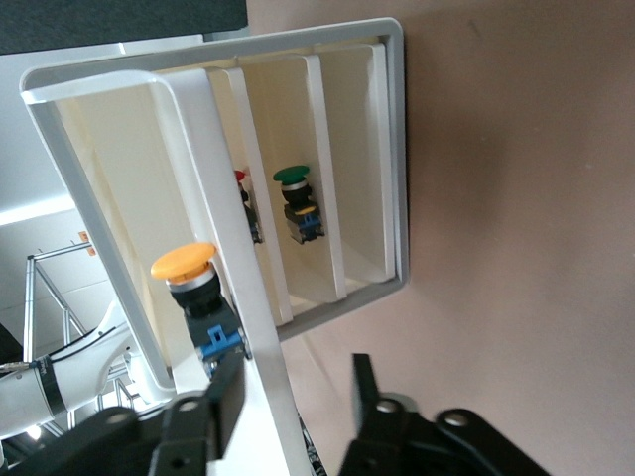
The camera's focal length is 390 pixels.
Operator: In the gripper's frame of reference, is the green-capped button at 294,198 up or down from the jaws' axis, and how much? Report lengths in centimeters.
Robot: It's 9 centimeters up.
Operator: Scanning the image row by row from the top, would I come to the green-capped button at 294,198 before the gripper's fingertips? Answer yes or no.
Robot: Yes.
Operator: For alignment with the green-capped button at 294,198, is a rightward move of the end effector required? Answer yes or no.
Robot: no
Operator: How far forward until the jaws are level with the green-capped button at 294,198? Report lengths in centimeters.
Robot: About 25 centimeters, forward only.
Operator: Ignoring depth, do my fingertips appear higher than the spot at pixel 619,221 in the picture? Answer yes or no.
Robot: No.
